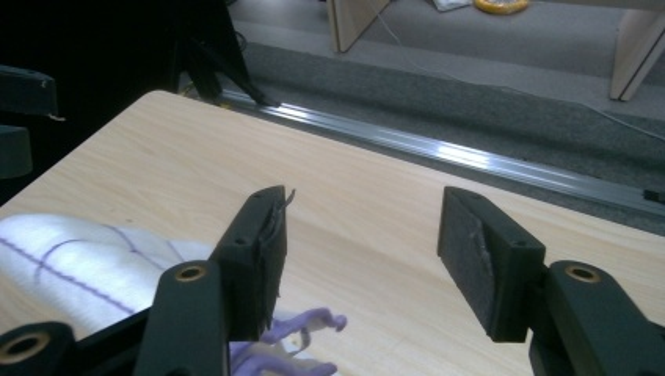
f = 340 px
i need the depth for the metal floor rail at <468, 152>
Around 47.1 inches
How far is the metal floor rail at <468, 152> to the cloth at <69, 259>?
Around 48.2 inches
I want the depth gap: how far behind pixel <590, 166> is pixel <181, 71>?
Around 13.2 inches
closest to cam between pixel <457, 195> and the cloth at <69, 259>?
Pixel <457, 195>
Pixel <532, 162> or pixel <399, 220>, farther from camera?
Pixel <532, 162>
What's the camera's distance to pixel <79, 129>?
Around 43.2 inches
Depth reading at pixel <532, 190>?
Around 42.7 inches
